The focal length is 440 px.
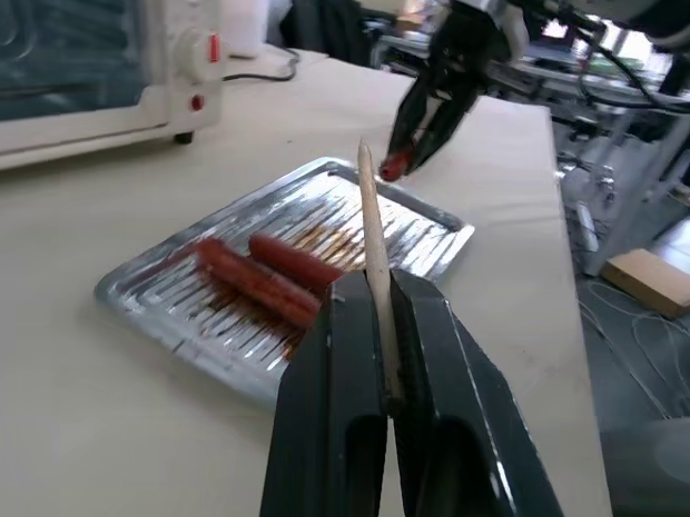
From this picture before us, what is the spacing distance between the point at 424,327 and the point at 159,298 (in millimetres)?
172

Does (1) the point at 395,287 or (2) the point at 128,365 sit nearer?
(1) the point at 395,287

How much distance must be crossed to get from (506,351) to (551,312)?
0.183ft

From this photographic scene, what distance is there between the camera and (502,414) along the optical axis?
61 millimetres

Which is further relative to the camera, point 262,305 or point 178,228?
point 178,228

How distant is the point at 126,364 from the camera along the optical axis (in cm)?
18.3

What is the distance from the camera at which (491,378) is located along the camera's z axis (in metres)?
0.07

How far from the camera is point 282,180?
34.0 centimetres

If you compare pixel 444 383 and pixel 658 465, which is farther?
pixel 658 465

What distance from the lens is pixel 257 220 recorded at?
0.29 meters

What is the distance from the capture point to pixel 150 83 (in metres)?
0.32

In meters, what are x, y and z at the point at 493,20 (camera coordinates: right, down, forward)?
(0.099, -0.159, 0.289)

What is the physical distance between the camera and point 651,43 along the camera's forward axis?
32.1cm

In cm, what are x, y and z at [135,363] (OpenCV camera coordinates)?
(-8.9, 4.4, 18.4)

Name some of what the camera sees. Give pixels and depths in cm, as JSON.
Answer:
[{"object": "wooden skewer", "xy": [372, 228], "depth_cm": 11.6}]

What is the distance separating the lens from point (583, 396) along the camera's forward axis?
0.22 meters

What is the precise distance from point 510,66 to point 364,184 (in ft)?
0.78

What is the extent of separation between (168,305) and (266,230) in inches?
3.68
